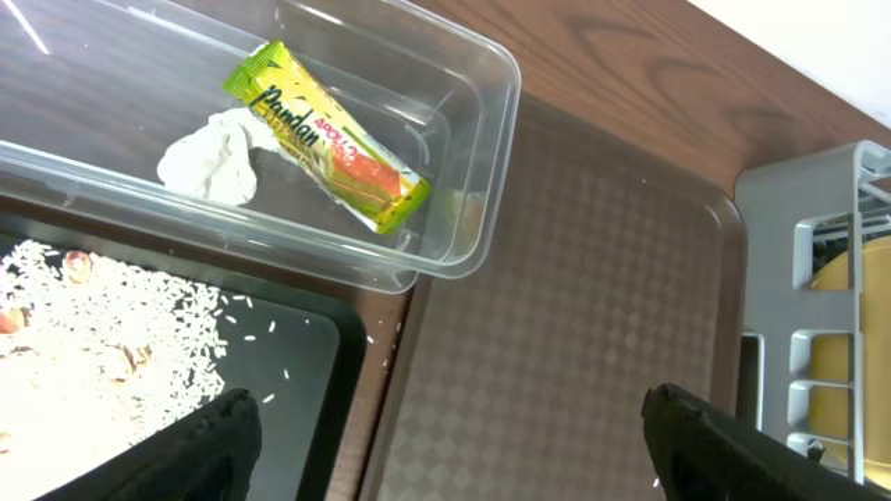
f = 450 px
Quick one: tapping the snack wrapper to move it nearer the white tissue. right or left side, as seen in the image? right
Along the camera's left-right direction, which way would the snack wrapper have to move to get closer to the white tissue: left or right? left
